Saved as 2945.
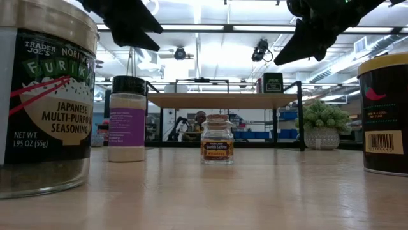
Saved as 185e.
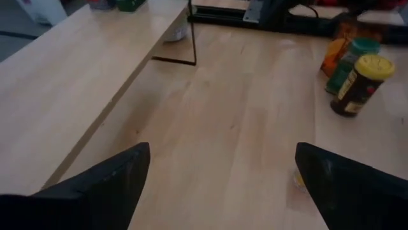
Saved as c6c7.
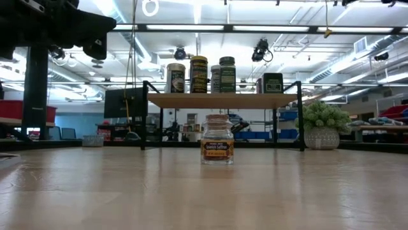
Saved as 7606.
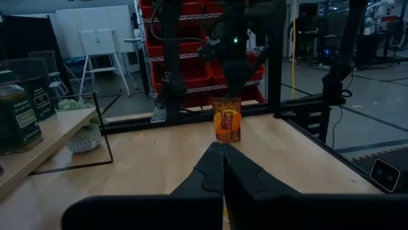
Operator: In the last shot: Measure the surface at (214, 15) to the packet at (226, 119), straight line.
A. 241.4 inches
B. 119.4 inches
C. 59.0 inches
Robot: C. 59.0 inches
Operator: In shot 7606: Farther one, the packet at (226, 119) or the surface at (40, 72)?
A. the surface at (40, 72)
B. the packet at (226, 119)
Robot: A. the surface at (40, 72)
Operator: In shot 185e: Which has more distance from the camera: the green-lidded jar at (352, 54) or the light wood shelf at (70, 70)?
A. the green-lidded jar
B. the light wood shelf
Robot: A. the green-lidded jar
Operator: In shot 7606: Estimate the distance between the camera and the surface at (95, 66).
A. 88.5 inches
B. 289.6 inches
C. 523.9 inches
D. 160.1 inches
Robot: D. 160.1 inches
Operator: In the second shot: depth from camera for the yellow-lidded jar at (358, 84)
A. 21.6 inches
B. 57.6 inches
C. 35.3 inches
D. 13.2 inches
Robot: D. 13.2 inches
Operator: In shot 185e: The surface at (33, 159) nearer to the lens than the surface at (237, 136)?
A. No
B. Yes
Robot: B. Yes
